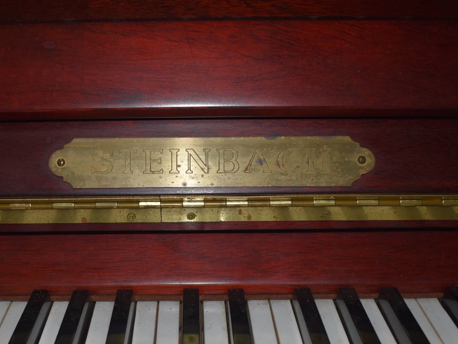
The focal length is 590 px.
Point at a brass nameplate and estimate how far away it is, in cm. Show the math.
Location: (213, 162)
Edge pixels: (48, 162), (374, 160)
Apparent size = √((374 − 48)² + (162 − 160)²) = 326 px
True size ≈ 20.6 cm
Distance from the camera = focal length × true size / apparent size = 590 × 20.6 / 326 = 37.3 cm
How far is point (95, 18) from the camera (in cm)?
36.1
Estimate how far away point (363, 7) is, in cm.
35.4
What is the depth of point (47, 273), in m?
0.40
